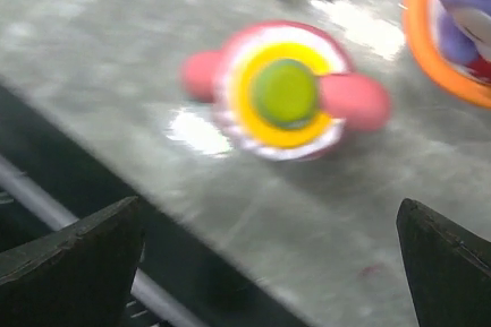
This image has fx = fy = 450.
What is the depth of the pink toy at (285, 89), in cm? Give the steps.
Actual size ≈ 3.7 cm
Endpoints: (254, 26), (319, 155)
Apparent size = √((319 - 254)² + (155 - 26)²) = 144 px
Distance = focal length × actual size / apparent size = 450 × 3.7 / 144 = 11.6 cm
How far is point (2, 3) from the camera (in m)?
0.19
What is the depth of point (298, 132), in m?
0.11
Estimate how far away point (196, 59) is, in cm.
13.0
